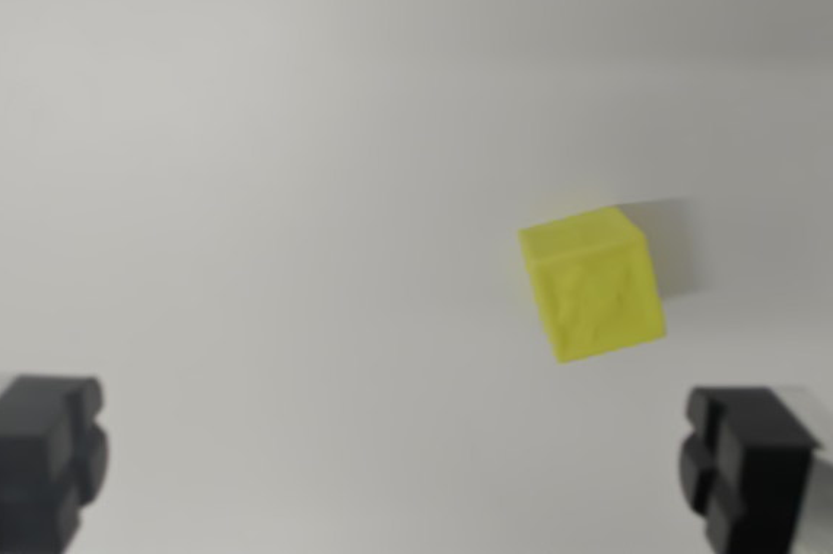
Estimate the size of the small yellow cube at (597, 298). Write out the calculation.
Actual size: about 6.9 cm
Edges: (576, 216), (611, 349)
Size in pixels = sqrt((611 - 576)^2 + (349 - 216)^2) = 138 px
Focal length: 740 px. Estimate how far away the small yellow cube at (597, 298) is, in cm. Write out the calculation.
Depth = focal length * actual size / size in pixels = 740 * 6.9 / 138 = 37.0 cm
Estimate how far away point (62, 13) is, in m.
0.377
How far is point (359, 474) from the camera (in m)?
0.440
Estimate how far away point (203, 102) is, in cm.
38.6
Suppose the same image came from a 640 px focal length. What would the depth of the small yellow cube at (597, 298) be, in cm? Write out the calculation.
Depth = focal length * actual size / size in pixels = 640 * 6.9 / 138 = 32.0 cm
